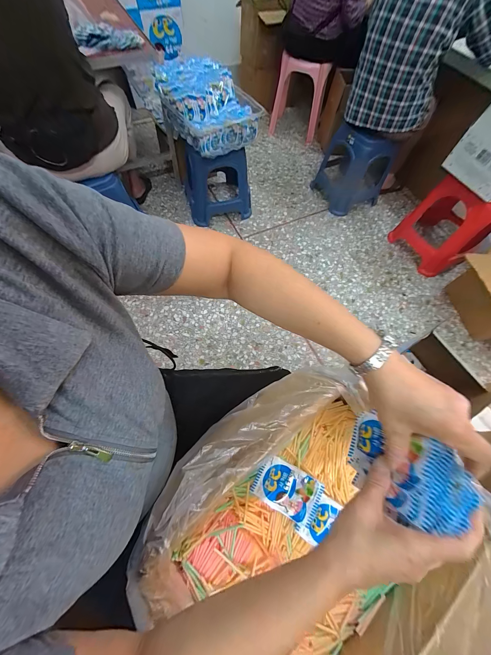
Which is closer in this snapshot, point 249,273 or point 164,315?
point 249,273

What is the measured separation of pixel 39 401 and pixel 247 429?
276mm

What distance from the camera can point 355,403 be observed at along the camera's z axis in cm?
41.3

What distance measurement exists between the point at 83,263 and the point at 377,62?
1.57 metres

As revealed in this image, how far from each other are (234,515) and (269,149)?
7.582 feet

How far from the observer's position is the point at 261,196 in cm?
166.4

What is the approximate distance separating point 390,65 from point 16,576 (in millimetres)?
1733

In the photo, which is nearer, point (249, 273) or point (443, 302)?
point (249, 273)

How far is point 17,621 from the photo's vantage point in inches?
5.95

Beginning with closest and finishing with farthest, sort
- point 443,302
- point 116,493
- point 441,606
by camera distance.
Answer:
point 116,493 < point 441,606 < point 443,302

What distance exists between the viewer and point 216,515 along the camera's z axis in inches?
15.39

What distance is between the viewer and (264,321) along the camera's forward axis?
126.1 cm

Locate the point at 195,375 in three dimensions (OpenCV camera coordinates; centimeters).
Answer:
(-11.8, 11.4, 57.9)

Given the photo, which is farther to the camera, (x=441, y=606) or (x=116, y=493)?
(x=441, y=606)

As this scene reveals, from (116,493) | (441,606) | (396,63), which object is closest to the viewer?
(116,493)

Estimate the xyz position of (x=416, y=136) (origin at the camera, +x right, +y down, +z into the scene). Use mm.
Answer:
(1018, -1141, 1448)

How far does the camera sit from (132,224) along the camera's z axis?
0.722 feet

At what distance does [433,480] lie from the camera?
237 mm

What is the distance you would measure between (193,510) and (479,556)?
388mm

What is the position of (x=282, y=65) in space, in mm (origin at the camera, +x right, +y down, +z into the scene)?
(264, -1853, 1720)

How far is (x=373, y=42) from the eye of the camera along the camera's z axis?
1.04 m

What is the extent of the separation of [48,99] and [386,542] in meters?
1.25

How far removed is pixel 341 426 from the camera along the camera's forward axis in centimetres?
44.9
